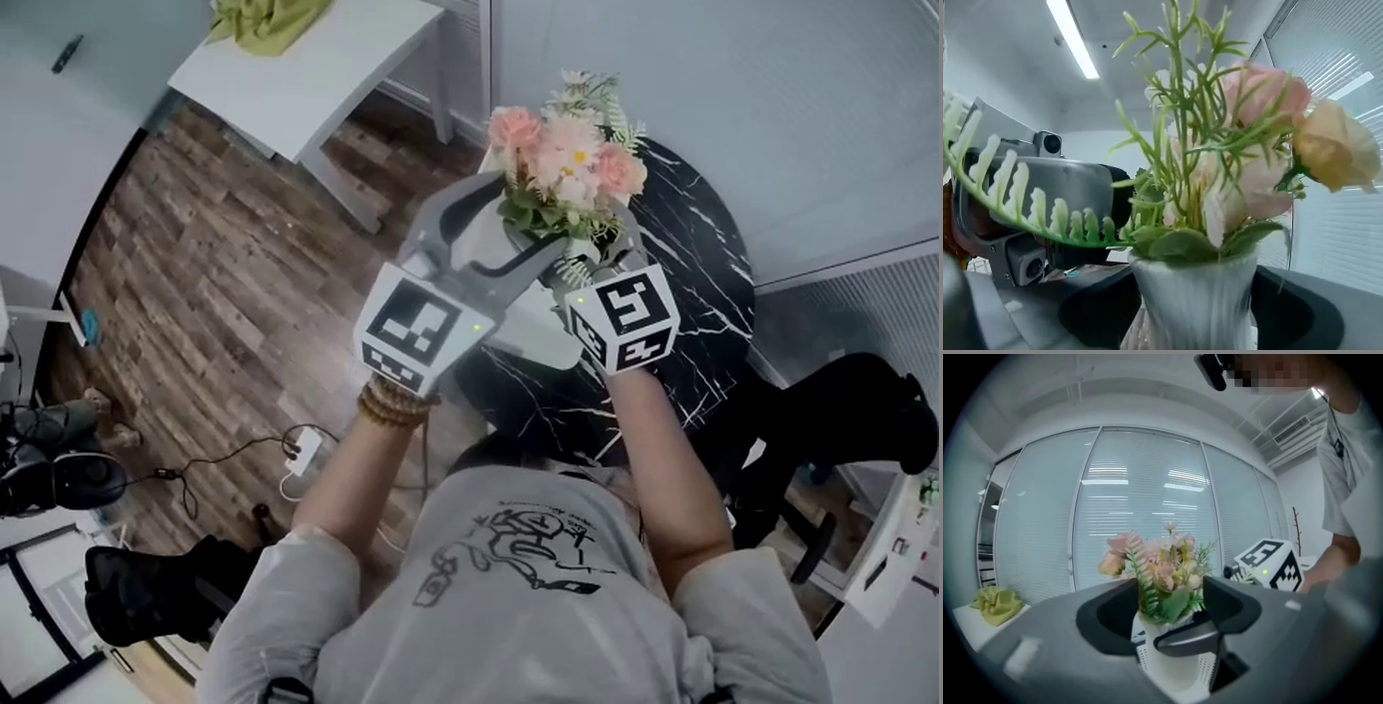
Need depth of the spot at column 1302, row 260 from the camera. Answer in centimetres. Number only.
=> 42.4
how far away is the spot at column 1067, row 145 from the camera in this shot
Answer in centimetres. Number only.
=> 330.0
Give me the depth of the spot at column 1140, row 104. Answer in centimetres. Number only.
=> 328.1
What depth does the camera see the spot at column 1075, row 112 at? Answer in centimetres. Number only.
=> 345.1
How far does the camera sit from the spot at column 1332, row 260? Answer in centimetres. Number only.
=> 27.8
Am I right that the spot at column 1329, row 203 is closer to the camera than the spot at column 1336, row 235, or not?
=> no
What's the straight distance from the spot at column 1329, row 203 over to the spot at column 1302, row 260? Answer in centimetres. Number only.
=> 30.7
